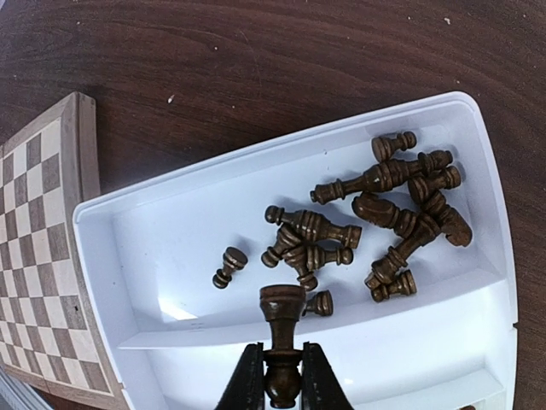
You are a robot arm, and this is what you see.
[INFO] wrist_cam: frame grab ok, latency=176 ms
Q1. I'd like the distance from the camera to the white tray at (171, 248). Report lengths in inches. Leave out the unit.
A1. 8

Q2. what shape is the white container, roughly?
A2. It's roughly rectangular with rounded corners.

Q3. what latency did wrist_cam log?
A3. It logged a latency of 176 ms.

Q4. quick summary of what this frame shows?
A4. A gripper is holding a dark brown chess piece above a white tray of other dark chess pieces, with part of a wooden chessboard at the left on a dark wood surface.

